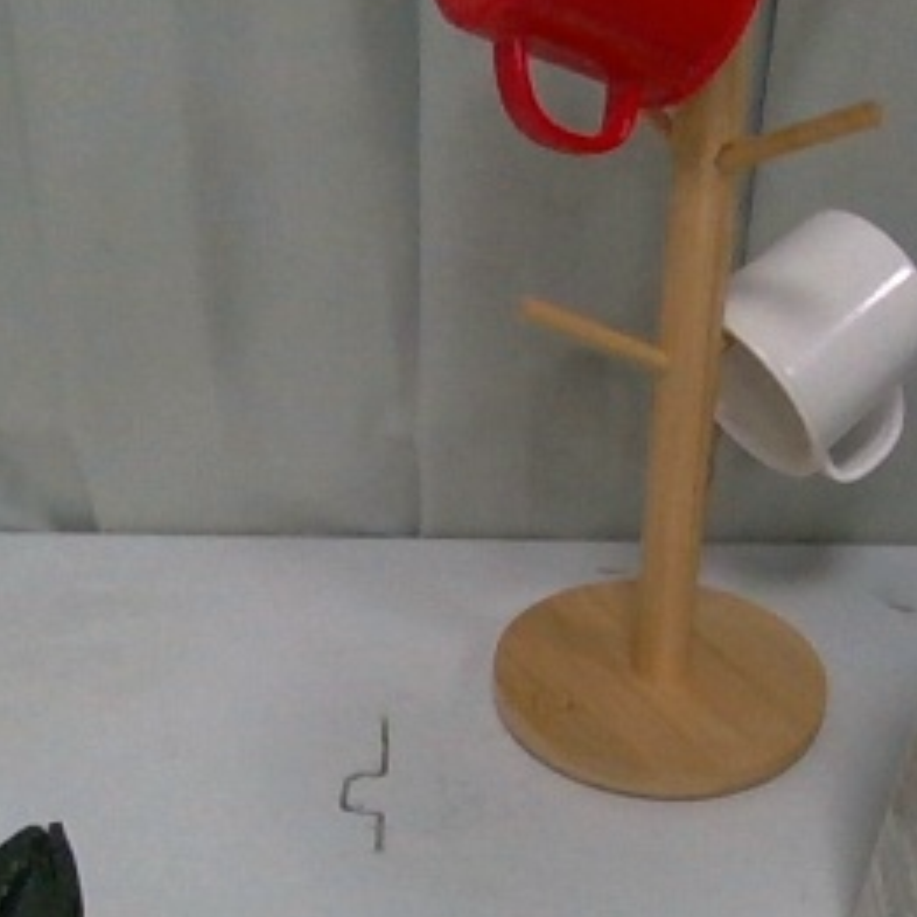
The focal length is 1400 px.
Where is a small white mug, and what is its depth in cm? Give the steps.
Pixel: (827, 316)
Edges: (775, 466), (867, 220)
Apparent span = sqrt((867 - 775)**2 + (466 - 220)**2) = 263 px
Physical span ~ 8.8 cm
Depth = focal length * physical span / apparent span = 1400 * 8.8 / 263 = 46.8 cm
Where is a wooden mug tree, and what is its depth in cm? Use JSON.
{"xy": [656, 684], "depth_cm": 51.5}
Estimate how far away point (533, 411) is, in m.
0.572
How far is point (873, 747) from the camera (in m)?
0.510
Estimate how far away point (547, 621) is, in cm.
55.0
